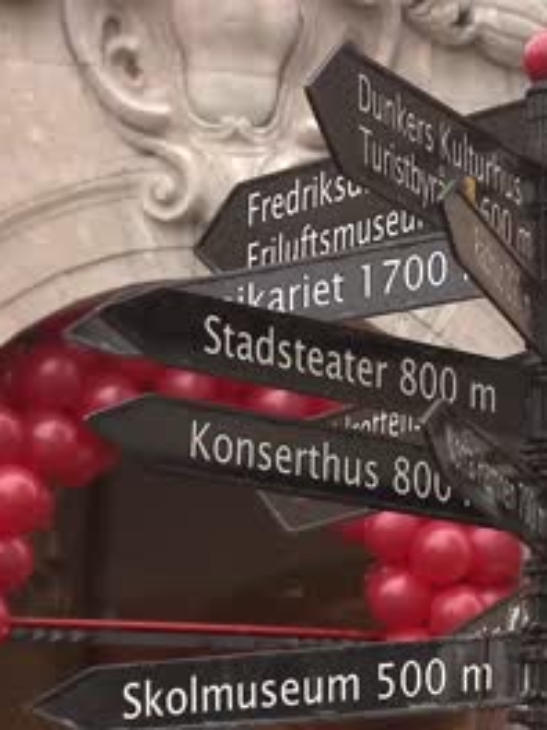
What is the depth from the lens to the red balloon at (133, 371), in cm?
1197.7
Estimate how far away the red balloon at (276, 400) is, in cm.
1185.2
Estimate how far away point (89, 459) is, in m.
11.910
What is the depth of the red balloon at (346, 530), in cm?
1235.2
